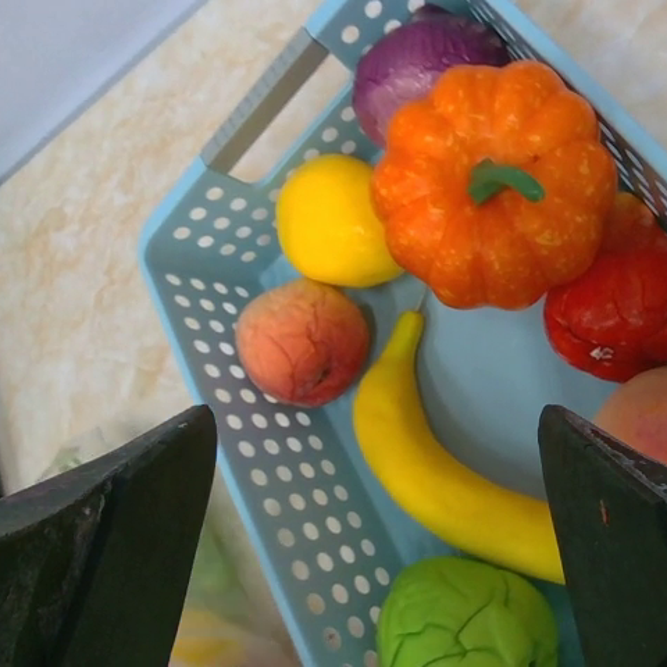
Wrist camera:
In this wrist-cam shot, is the lemon on the left or the right side of the fingers?
left
gripper has to go right for the green cabbage? (yes/no)
Yes.
Robot self-check: advance 20 centimeters in gripper direction; still short of the orange pumpkin? (yes/no)
No.
Looking at the gripper, is the banana off to its left or its right?
right
can u tell if the orange pumpkin is left or right of gripper
right
The basket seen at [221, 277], left or right of the fingertips, and how much in centimeters?
9.6 left
The red tomato: still ahead of the fingertips after they advance 3 centimeters in the direction they face? (yes/no)
Yes.
